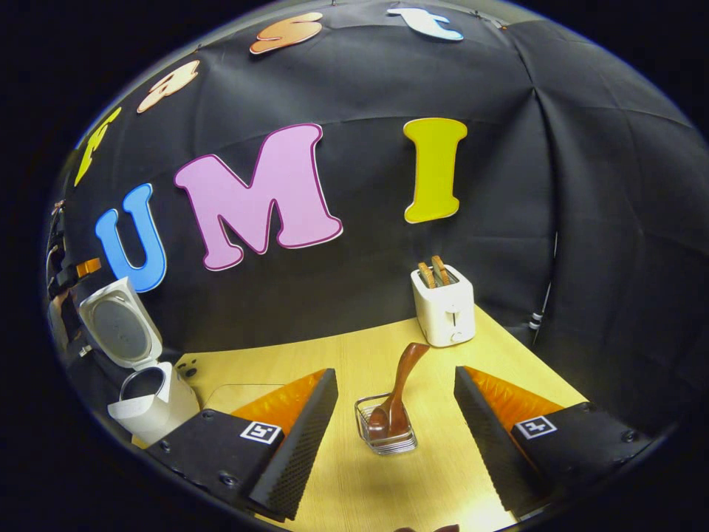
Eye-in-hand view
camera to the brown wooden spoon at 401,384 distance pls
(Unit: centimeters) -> Estimated at 31.0 cm.
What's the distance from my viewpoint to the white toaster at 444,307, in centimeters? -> The depth is 48.0 cm.
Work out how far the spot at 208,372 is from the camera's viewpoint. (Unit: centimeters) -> The spot at 208,372 sits about 62.4 cm away.
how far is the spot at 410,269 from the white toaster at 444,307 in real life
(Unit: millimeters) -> About 187 mm.
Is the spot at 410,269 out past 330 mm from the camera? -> Yes
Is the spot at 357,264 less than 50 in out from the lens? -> Yes
